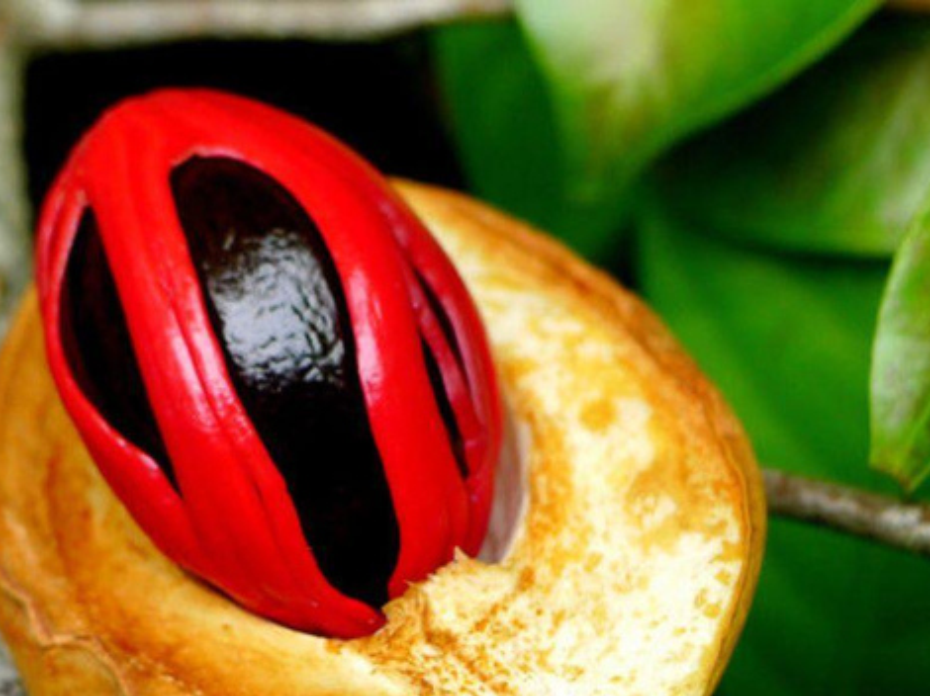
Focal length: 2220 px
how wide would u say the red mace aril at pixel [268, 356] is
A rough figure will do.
28 mm
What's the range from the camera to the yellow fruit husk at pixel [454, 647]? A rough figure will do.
151 mm
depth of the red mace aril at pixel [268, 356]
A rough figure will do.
153 mm
